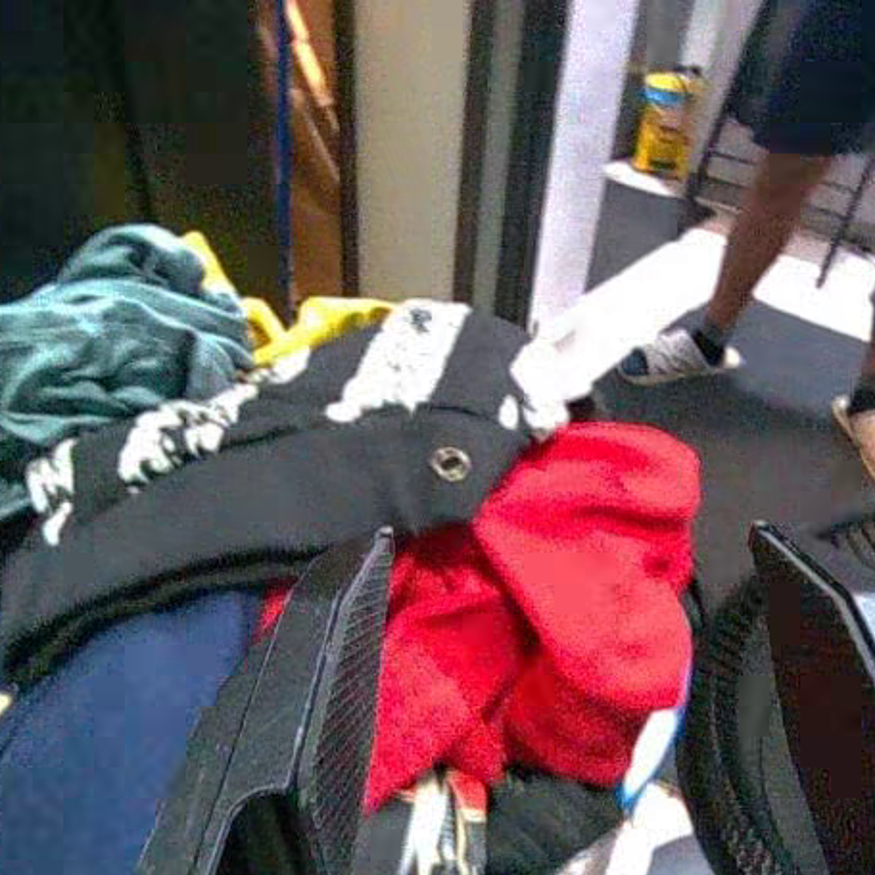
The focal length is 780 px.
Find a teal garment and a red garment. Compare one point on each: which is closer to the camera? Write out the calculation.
Teal garment: at (123, 334), depth: about 32.6 cm
Red garment: at (538, 632), depth: about 27.4 cm
Depths: 27.4 < 32.6
Closer: red garment
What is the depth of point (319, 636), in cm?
8.1
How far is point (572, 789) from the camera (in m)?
0.295
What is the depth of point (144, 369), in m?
0.330
